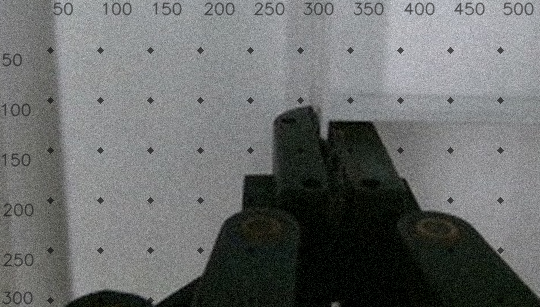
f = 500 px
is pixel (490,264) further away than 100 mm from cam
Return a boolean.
False
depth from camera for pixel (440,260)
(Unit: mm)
68 mm.
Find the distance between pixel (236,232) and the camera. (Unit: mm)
72 mm.
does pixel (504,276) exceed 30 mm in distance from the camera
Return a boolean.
True
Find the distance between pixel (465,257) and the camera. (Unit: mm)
68 mm.
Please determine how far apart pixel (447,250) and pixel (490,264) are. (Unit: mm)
6 mm.
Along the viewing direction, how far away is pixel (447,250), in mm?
70 mm.
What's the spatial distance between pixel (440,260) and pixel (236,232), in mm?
29 mm.
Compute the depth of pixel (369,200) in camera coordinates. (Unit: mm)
81 mm.
